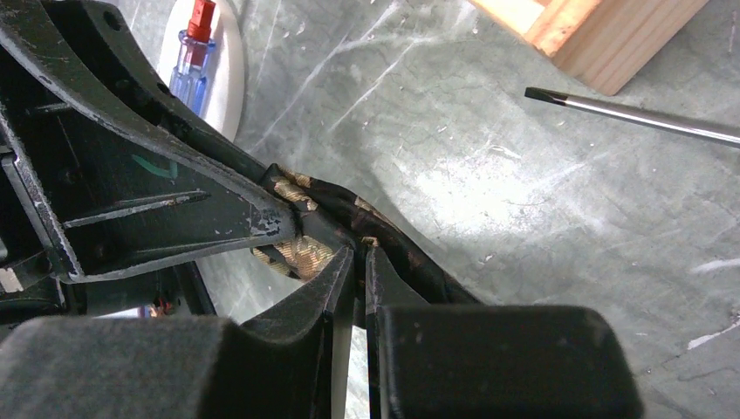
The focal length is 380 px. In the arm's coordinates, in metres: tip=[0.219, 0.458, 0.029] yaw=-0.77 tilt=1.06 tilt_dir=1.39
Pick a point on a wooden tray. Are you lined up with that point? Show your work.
Wooden tray: pixel (599, 37)
Where the gripper would land if it went straight down: (388, 250)
Gap right in the picture ≈ 0.088 m
Gap up in the picture ≈ 0.055 m
Picture right, in the arm's axes = (cos(yaw), sin(yaw)) = (cos(-0.77), sin(-0.77)) = (0.718, -0.696)
Picture up, in the arm's axes = (-sin(yaw), cos(yaw)) = (0.696, 0.718)
Move = gap right × picture right + gap up × picture up = 0.088 × (0.718, -0.696) + 0.055 × (0.696, 0.718) = (0.101, -0.022) m
Goal = tip + move = (0.219, 0.458) + (0.101, -0.022) = (0.320, 0.436) m
Distance to move = √(0.101² + (-0.022)²) = 0.103 m
Lined up (within 0.02 m)? 0.103 ≥ 0.02, so no
